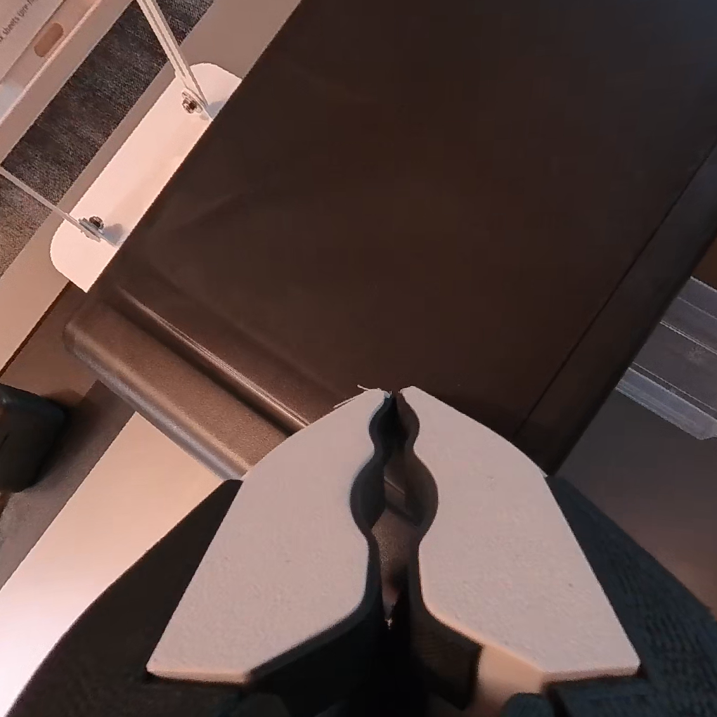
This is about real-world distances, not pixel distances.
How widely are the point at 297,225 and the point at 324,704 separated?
5.46 inches

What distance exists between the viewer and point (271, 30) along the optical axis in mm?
508

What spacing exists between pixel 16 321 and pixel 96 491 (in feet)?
0.581

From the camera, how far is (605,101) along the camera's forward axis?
0.517 feet

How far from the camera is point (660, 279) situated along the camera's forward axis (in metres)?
0.137

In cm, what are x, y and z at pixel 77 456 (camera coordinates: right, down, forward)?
(-22.4, 8.3, 42.2)

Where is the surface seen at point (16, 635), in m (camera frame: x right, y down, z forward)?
(-0.262, 0.216, 0.386)

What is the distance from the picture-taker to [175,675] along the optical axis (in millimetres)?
60

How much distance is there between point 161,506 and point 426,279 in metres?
0.321

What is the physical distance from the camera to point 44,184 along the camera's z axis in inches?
61.31

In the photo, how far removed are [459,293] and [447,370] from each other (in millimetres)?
23

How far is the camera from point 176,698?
0.057 metres

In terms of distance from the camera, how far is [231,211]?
18.1 cm

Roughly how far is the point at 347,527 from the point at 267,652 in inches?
0.95

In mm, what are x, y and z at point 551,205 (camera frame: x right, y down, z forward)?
(56, -42, 151)

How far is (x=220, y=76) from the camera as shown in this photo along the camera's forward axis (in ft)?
1.637

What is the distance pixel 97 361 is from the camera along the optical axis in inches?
7.04
